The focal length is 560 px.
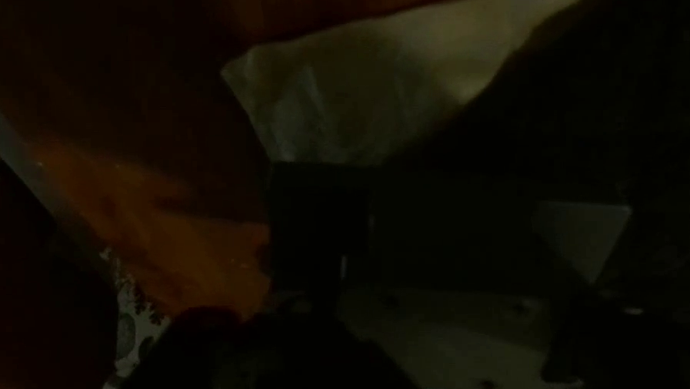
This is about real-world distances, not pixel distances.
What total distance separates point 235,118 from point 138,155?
0.039m

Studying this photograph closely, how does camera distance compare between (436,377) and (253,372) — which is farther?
(436,377)

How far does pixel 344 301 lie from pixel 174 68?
0.265 ft

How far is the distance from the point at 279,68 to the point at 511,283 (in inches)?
3.19

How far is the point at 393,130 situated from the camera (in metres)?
0.160

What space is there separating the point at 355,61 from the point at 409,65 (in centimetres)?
1.4

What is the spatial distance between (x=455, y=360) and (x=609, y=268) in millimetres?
68

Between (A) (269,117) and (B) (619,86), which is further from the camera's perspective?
(A) (269,117)

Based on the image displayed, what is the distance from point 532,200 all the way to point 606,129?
30 mm

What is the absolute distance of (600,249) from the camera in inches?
5.47

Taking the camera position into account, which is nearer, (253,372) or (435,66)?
(253,372)

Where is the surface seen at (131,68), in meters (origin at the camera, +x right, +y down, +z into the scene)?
(-0.061, -0.036, 0.159)

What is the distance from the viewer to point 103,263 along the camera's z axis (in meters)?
1.327

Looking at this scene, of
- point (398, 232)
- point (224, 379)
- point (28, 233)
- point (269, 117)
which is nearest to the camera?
point (224, 379)

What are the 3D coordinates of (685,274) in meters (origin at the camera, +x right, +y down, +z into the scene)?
(0.105, 0.025, 0.178)

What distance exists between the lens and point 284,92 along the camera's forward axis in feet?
0.513

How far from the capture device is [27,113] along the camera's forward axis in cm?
17.4

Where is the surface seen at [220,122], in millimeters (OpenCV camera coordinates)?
(-38, -22, 170)

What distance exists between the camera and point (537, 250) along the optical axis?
137mm

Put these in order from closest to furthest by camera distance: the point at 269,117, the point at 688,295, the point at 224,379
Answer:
the point at 224,379 < the point at 269,117 < the point at 688,295

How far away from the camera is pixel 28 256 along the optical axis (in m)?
1.444

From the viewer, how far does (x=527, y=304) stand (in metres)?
0.134

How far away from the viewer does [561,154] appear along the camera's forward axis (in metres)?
0.152
